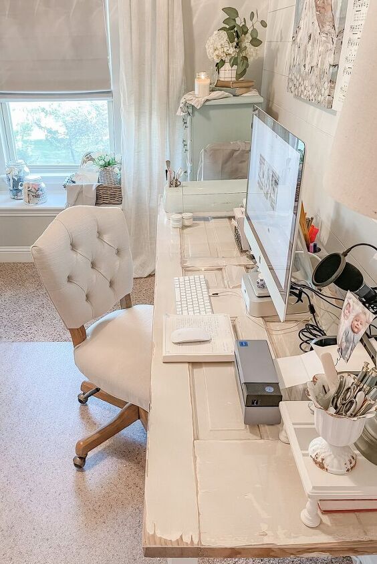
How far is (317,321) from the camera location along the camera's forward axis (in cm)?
135

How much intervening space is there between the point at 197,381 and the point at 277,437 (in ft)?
0.80

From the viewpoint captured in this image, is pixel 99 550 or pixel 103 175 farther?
pixel 103 175

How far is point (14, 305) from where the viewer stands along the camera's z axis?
2828 mm

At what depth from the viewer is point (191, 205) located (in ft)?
7.00

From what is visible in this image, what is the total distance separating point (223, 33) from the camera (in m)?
2.40

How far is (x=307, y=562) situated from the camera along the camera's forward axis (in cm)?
146

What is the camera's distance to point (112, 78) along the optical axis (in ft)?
9.98

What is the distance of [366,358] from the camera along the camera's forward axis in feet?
3.43

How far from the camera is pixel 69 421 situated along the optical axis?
6.52 feet

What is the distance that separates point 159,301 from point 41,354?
1.20 meters

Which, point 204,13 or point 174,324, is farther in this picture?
point 204,13

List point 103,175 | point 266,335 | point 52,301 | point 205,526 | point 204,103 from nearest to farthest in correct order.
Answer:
point 205,526 → point 266,335 → point 52,301 → point 204,103 → point 103,175

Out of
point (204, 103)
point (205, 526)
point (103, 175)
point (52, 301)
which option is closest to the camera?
point (205, 526)

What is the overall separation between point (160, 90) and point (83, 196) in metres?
0.82

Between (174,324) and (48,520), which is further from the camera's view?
(48,520)

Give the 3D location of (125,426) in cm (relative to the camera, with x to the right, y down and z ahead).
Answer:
(-25, 57, 183)

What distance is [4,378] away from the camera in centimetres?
225

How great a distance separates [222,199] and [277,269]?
100 centimetres

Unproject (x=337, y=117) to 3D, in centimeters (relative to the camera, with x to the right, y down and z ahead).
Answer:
(51, -56, 158)

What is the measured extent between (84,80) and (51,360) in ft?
6.04

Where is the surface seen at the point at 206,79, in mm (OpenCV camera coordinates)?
(98, -1076, 2463)

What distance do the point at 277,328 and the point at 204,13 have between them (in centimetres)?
228
